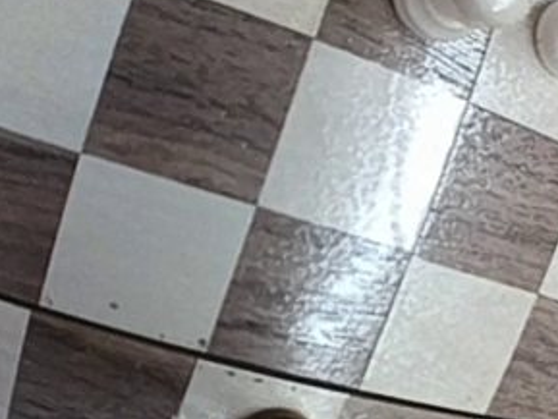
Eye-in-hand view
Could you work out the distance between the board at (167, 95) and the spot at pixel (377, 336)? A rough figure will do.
0.06 m
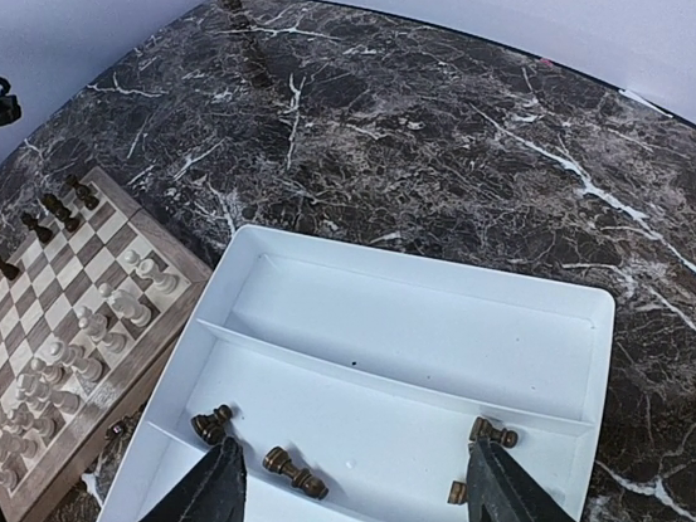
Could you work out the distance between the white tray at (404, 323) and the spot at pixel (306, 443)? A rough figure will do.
0.10 m
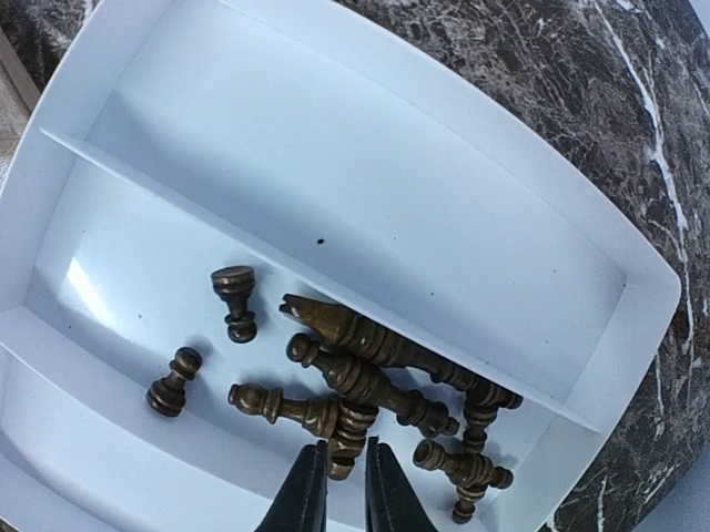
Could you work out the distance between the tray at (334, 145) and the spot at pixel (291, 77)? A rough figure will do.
0.03 m
